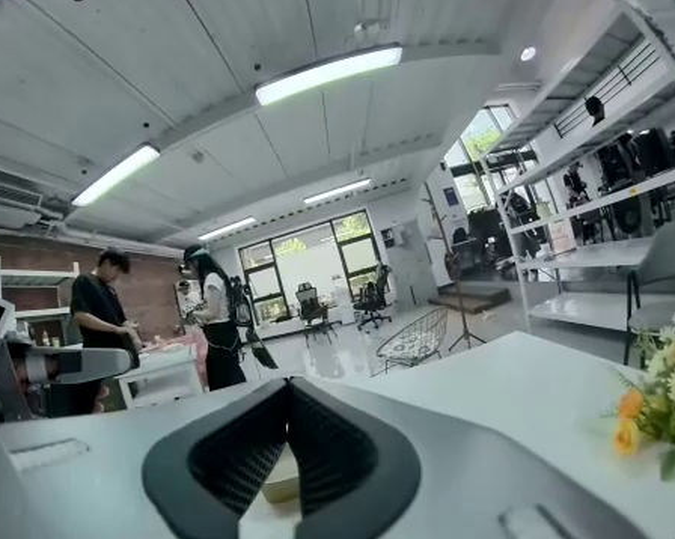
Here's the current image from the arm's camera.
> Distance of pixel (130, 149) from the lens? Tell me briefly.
Depth: 1.58 meters.
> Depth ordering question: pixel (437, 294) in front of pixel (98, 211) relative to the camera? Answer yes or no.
no
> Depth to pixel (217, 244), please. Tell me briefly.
It's about 4.63 meters away.
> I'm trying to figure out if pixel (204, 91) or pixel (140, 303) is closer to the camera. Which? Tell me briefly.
Pixel (204, 91) is closest.
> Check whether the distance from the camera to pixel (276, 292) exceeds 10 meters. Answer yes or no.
no
